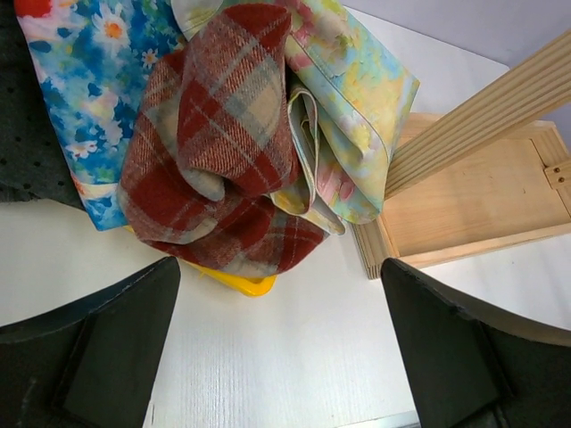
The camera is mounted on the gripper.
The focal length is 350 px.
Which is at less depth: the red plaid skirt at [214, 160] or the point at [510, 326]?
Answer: the point at [510, 326]
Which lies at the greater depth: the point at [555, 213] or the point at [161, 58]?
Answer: Probably the point at [555, 213].
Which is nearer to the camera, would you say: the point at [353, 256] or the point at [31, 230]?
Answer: The point at [31, 230] is closer.
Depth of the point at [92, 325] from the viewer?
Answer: Close to 8.1 cm.
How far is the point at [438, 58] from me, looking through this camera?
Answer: 74.7 cm.
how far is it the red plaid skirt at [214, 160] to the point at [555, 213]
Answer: I'd say 76.0 cm.
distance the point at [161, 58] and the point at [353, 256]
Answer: ~32.1 cm
